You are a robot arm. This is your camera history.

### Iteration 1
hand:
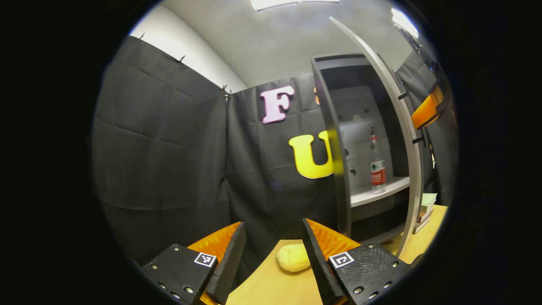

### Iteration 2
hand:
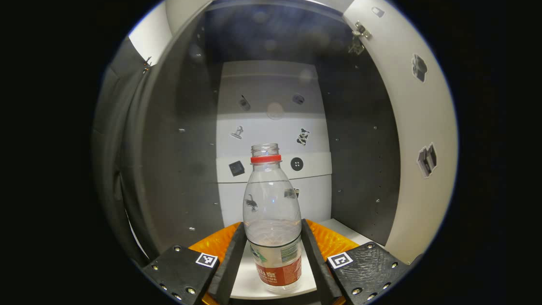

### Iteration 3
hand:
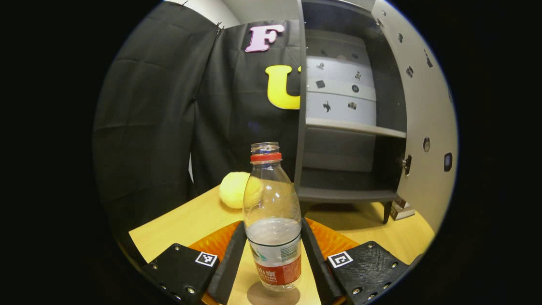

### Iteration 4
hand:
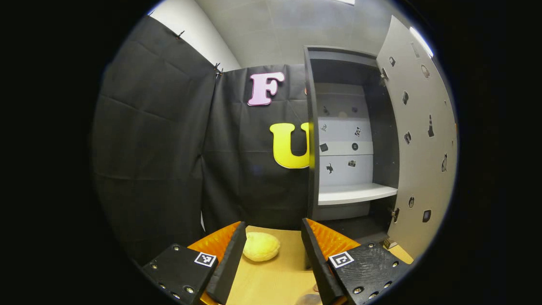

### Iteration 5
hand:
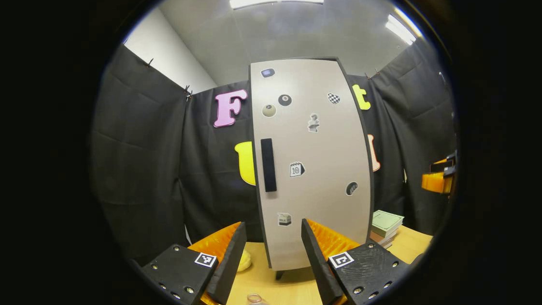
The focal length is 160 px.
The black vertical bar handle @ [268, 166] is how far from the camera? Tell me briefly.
Depth: 0.494 m.
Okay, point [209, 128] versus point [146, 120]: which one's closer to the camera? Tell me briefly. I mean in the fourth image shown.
Pretty sure it's point [146, 120].
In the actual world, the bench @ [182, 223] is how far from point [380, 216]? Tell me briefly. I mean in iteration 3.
About 0.747 m apart.
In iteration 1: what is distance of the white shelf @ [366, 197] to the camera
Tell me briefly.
0.485 m or so.
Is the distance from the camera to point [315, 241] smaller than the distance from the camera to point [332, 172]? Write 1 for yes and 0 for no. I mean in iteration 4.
1
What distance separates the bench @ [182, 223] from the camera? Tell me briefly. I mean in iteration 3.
Estimated at 0.409 m.
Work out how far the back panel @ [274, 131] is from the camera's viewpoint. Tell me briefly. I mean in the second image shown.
About 0.459 m.
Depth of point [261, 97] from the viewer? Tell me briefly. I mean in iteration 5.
It's roughly 0.554 m from the lens.
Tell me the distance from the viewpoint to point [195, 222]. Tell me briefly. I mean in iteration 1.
Around 0.842 m.
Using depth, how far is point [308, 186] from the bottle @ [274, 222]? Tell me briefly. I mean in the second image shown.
Straight line: 0.349 m.
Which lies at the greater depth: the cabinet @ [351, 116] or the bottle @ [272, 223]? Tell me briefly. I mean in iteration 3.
I think the cabinet.
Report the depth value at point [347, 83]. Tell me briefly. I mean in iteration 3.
Depth: 0.603 m.
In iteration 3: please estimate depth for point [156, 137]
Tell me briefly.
Its depth is about 0.798 m.
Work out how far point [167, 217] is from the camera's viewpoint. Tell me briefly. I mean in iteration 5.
Somewhere near 0.904 m.
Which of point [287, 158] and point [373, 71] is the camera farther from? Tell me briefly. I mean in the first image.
The more distant is point [287, 158].
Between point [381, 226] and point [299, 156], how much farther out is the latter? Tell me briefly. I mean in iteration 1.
Roughly 0.514 m.
